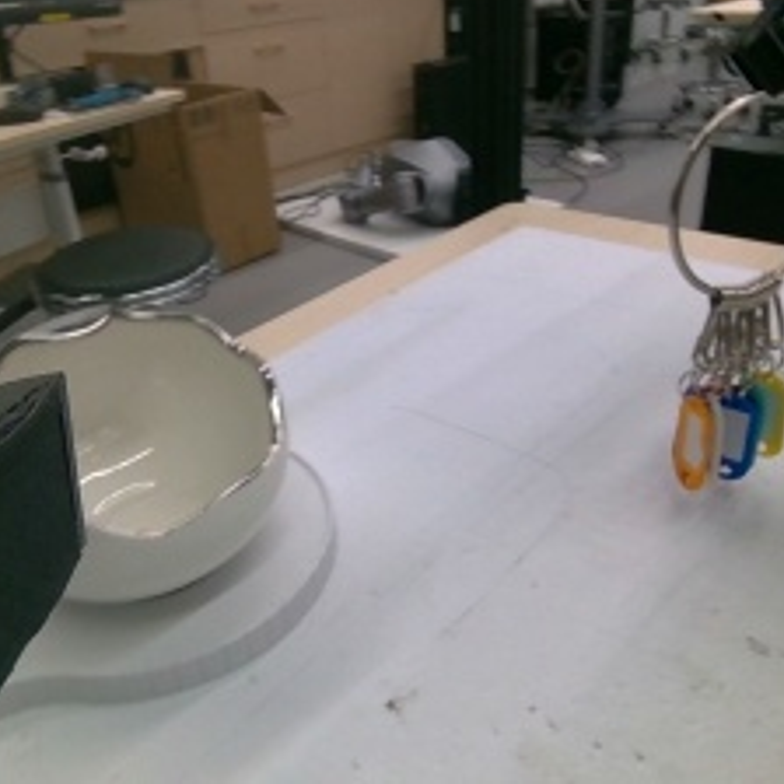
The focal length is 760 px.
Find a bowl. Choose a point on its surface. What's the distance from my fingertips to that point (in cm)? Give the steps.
Where the fingertips would meet: at (429, 414), depth ≈ 11.4 cm
Bowl: at (169, 390), depth ≈ 36.7 cm
Forward = object depth - fingertip depth = 36.7 - 11.4 = 25.3 cm
Right of the fingertips ≈ -10.4 cm
Down from the fingertips ≈ 0.5 cm
Total distance = √(forward² + right² + down²) = √(25.3² + (-10.4)² + 0.5²) = 27.4 cm
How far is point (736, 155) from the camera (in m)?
2.104
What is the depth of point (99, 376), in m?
0.350
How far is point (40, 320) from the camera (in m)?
2.179
